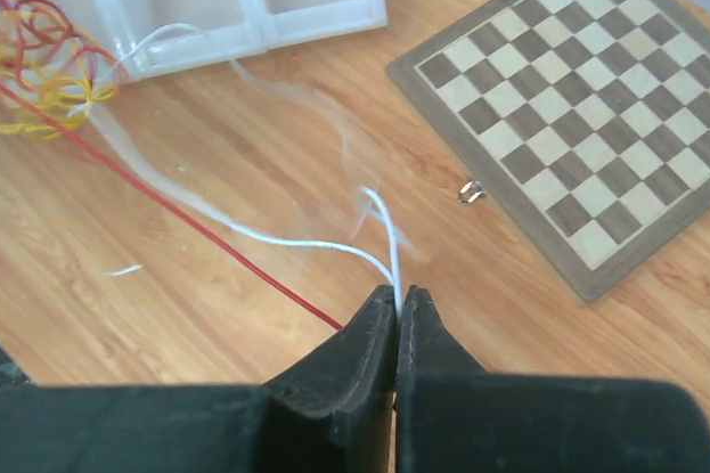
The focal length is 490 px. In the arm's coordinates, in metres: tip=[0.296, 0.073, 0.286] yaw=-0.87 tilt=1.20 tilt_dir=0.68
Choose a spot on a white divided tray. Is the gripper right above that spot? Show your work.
White divided tray: at (261, 9)
Spot straight below the gripper: (394, 367)
Error right in the picture ≈ -0.126 m
Error up in the picture ≈ 0.316 m
Picture right, in the arm's axes = (cos(yaw), sin(yaw)) = (cos(-0.87), sin(-0.87)) = (0.645, -0.764)
Picture up, in the arm's axes = (-sin(yaw), cos(yaw)) = (0.764, 0.645)
Move = error right × picture right + error up × picture up = -0.126 × (0.645, -0.764) + 0.316 × (0.764, 0.645) = (0.160, 0.300) m
Target = tip + move = (0.296, 0.073) + (0.160, 0.300) = (0.456, 0.373) m
Distance to move = √(0.160² + 0.300²) = 0.340 m
Lined up (within 0.02 m)? 0.340 ≥ 0.02, so no
